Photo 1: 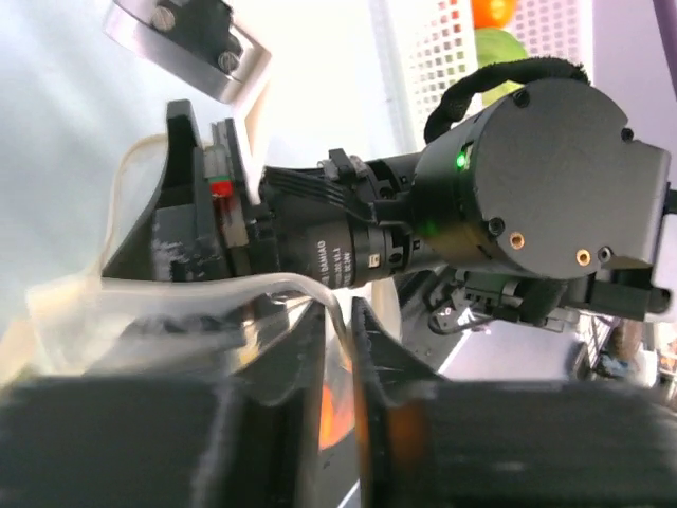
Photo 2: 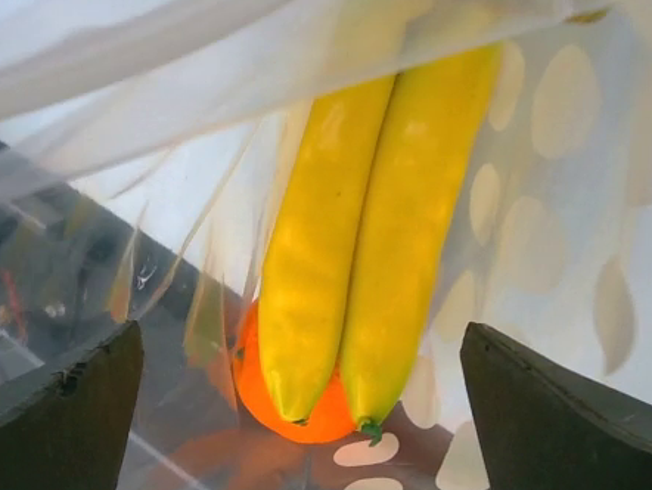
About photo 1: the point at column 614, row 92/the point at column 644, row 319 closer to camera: The point at column 644, row 319
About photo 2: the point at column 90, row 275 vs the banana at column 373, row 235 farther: The point at column 90, row 275
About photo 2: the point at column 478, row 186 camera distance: 25.2 centimetres
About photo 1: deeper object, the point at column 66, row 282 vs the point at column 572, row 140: The point at column 66, row 282
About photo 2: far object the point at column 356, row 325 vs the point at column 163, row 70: The point at column 163, row 70
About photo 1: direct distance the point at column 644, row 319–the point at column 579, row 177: 10.4 centimetres
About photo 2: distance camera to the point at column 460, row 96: 20.7 centimetres
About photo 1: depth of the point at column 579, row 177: 12.2 centimetres
